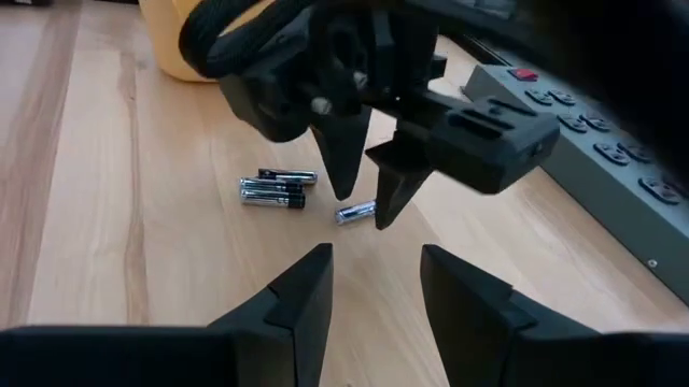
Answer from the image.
Checking: how far is pixel (70,283) from my camera right now?
Answer:
Roughly 17.0 centimeters.
At what distance from the camera does pixel (396,248) appear?
Answer:
Roughly 23.7 centimeters.
Tell me how far into the scene pixel (69,219) sits, measured from the camera.
Answer:
Roughly 19.3 centimeters.
Which one is closer to the lens, pixel (406,320) or pixel (199,112), in this image?
Answer:
Pixel (406,320).
camera to pixel (388,247) distance pls
Answer:
Roughly 23.5 centimeters.
What's the distance to pixel (423,55) from the camera position?
Answer:
Roughly 15.9 centimeters.
If you measured straight from pixel (70,283) to pixel (388,247) with a ruler, what would you get?
Answer:
Roughly 17.6 centimeters.
